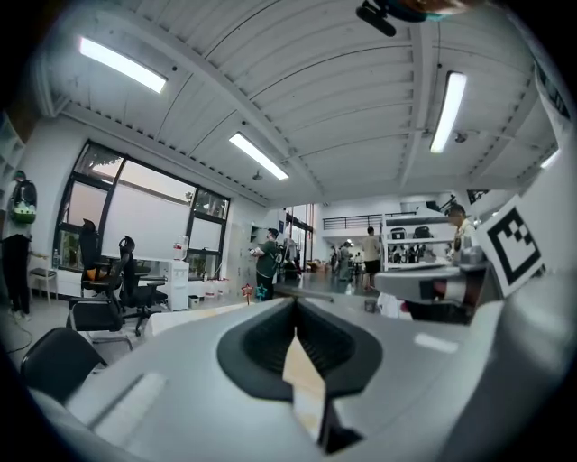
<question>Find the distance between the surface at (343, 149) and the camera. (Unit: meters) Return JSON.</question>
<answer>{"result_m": 2.076}</answer>
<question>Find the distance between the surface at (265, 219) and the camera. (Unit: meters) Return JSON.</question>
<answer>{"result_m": 4.419}</answer>
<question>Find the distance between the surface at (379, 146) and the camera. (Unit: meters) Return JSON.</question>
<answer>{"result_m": 1.861}</answer>
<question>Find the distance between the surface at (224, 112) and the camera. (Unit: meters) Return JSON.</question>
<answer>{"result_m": 1.389}</answer>
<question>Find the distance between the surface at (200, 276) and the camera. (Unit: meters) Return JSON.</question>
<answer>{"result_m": 2.811}</answer>
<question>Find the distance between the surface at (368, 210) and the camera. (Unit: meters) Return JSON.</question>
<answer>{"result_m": 5.228}</answer>
